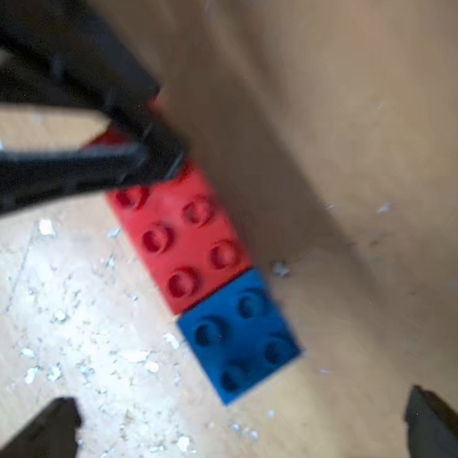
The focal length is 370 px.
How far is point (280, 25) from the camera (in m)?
0.181
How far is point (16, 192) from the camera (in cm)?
8.3
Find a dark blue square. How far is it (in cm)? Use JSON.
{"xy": [236, 332], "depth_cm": 12.0}
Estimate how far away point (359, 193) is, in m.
0.177
